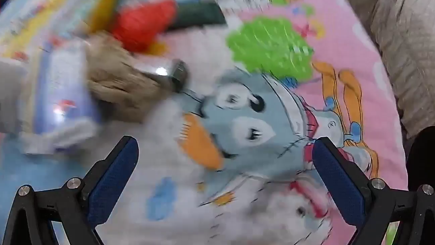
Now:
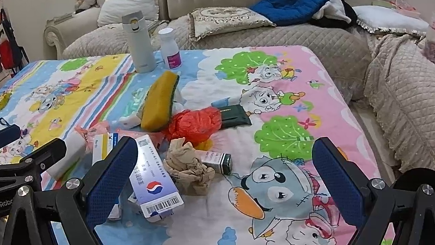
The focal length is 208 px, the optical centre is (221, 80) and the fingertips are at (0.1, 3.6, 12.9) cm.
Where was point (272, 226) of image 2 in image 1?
[232, 187]
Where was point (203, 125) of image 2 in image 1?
[149, 20]
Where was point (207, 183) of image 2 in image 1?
[140, 103]
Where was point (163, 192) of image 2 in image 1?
[72, 116]
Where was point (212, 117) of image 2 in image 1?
[164, 9]
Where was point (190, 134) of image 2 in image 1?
[131, 33]
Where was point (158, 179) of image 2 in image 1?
[72, 96]
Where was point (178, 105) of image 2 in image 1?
[132, 1]
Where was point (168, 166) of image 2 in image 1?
[88, 76]
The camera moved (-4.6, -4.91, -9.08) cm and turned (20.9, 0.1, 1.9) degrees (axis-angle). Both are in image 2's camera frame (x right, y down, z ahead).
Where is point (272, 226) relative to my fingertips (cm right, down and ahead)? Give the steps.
Same point in image 1: (232, 187)
Lens distortion: too large to triangulate
Depth by eye ≈ 18.6 cm
Right of the camera ≈ 5.7 cm
Down from the camera ≈ 16.4 cm
From the fingertips = (right, down, depth) - fingertips = (5.7, 16.4, 18.6) - (0.1, 3.6, 12.9) = (5.6, 12.8, 5.7) cm
Between the fingers? no
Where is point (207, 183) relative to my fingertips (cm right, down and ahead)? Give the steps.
Same point in image 1: (140, 103)
Lens distortion: large, but it mostly cancels out here
With the camera's turn undone = (140, 103) rotated by (-20.9, -0.1, -1.9) degrees = (132, 190)
Disparity in x = 132 - 207 = -75 px
Pixels from centre = 132 - 221 = -89 px
Depth = (focal length · move right - pixels from centre · move ahead) / disparity = (208 · (-4.6) - (-89) · (-9.08)) / (-75) = (-956.8 - 808.12) / (-75) = -1764.92 / (-75) = 23.5 cm
Right of the camera ≈ -1.8 cm
Down from the camera ≈ 12.7 cm
From the fingertips = (right, down, depth) - fingertips = (-1.8, 12.7, 23.5) - (0.1, 3.6, 12.9) = (-1.9, 9.1, 10.6) cm
Between the fingers? no
